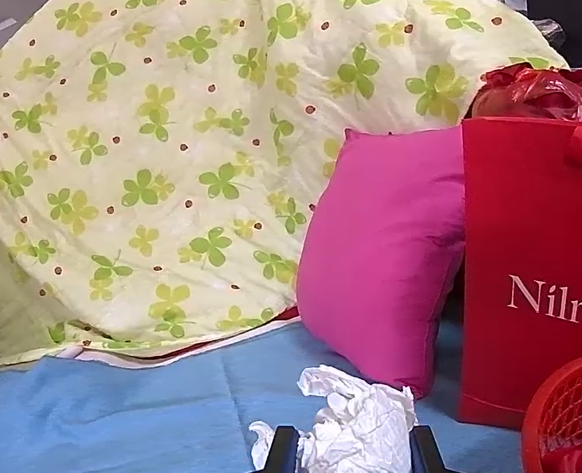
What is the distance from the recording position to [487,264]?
14.16 inches

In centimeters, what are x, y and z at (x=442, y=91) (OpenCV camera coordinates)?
(23.5, -24.6, 64.3)

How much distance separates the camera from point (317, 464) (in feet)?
0.295

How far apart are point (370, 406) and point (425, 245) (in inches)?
16.55

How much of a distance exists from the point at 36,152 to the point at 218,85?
496 millimetres

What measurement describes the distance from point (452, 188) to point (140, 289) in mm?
707

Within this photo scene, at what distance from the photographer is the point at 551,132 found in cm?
28.0

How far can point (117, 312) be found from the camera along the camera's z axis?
882 millimetres

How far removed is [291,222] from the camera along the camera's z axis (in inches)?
40.31

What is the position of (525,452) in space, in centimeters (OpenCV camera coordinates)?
(14.1, 12.6, 20.6)

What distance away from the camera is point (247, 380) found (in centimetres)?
63.9

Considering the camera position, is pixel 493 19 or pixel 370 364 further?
pixel 493 19

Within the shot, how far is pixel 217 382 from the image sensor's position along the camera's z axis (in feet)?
2.134

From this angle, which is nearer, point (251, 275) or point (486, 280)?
point (486, 280)

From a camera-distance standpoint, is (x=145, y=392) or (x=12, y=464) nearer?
(x=12, y=464)

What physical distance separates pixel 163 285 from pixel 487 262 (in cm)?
75.0

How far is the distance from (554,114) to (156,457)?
654 mm

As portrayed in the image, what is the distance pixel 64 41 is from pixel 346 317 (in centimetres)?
104.7

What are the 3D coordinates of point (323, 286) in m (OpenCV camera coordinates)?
(0.049, 0.076, 0.646)

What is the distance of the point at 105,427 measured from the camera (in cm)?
58.0

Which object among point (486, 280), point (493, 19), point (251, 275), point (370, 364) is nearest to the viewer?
point (486, 280)

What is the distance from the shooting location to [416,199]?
52.3 centimetres

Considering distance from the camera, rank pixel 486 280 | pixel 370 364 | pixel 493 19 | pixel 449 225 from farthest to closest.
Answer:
pixel 493 19 → pixel 370 364 → pixel 449 225 → pixel 486 280
